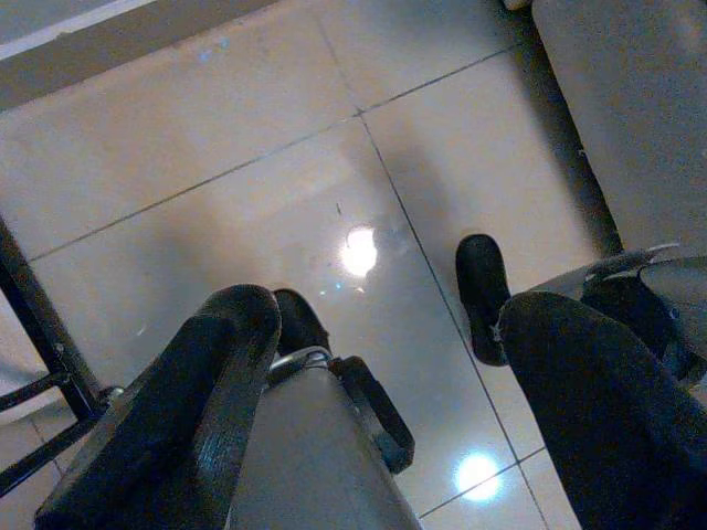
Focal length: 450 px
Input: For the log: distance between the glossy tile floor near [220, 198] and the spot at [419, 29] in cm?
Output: Approximately 35.2 cm
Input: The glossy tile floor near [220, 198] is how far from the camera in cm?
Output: Approximately 59.2 cm
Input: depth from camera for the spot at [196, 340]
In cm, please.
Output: Approximately 7.3 cm
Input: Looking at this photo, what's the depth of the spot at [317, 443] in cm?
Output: Approximately 17.0 cm
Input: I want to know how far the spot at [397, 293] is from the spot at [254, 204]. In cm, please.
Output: Approximately 22.9 cm
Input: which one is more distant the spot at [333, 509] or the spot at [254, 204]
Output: The spot at [254, 204]
